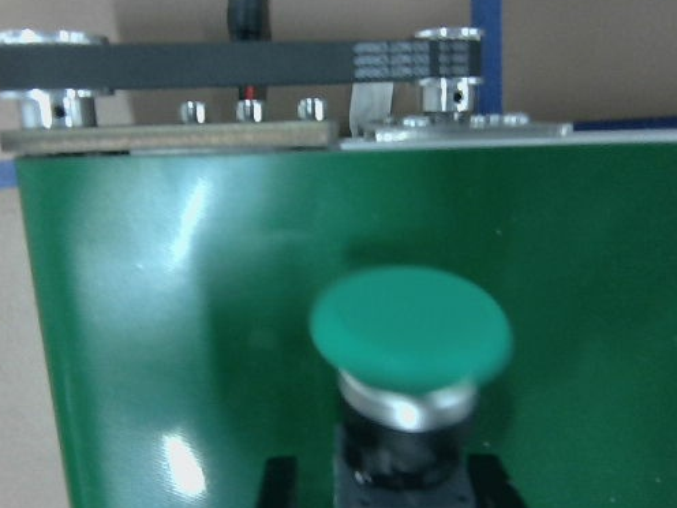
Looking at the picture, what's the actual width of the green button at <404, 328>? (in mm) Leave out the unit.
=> 39
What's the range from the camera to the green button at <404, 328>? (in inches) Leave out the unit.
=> 4.8
